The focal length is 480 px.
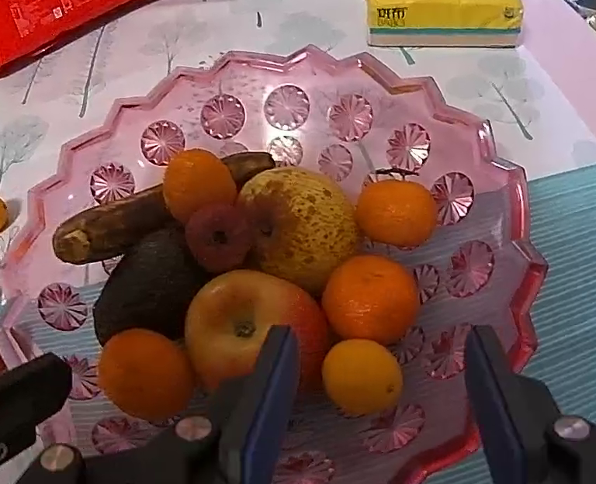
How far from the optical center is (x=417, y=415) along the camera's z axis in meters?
0.178

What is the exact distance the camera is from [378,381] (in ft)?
0.598

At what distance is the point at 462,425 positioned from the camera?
15.4cm

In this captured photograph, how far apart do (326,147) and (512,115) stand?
15.0cm

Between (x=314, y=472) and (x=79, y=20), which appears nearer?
(x=314, y=472)

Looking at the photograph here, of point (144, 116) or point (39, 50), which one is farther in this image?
point (39, 50)

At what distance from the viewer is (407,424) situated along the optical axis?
0.176 metres

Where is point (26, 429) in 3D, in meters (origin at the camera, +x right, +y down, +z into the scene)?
(-0.069, 0.046, 0.097)

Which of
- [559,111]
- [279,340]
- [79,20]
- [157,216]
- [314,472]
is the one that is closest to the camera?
[279,340]

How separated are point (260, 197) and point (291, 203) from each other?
0.017 m

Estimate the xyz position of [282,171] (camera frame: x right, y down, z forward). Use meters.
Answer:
(-0.008, -0.036, 0.239)

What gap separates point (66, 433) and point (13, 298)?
79 mm

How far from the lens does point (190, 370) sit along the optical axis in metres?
0.201

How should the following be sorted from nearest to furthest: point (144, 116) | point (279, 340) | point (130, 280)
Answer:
point (279, 340) → point (130, 280) → point (144, 116)

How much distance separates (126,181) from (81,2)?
31.8cm

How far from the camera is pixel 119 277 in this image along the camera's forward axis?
22.8 centimetres

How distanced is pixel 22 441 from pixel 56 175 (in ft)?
0.667

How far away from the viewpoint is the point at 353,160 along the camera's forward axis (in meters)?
0.281

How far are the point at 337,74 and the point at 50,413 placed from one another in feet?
0.788

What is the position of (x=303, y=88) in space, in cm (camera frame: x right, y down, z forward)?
(0.1, -9.6, 28.9)

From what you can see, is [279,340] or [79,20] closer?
[279,340]

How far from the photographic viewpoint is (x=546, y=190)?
0.279 meters

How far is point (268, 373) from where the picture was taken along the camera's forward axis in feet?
0.331
